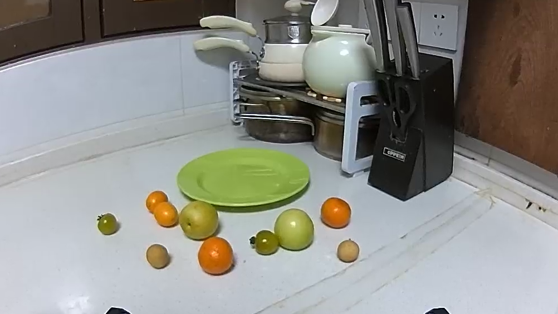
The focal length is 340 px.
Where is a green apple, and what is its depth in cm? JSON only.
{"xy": [196, 217], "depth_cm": 41.1}
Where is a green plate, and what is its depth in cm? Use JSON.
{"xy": [234, 177], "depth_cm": 58.7}
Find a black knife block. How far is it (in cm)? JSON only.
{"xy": [410, 162], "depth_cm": 50.2}
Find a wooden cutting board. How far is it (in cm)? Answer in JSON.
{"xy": [540, 11], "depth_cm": 35.1}
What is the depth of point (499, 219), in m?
0.479
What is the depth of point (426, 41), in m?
0.575
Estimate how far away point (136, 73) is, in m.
0.681
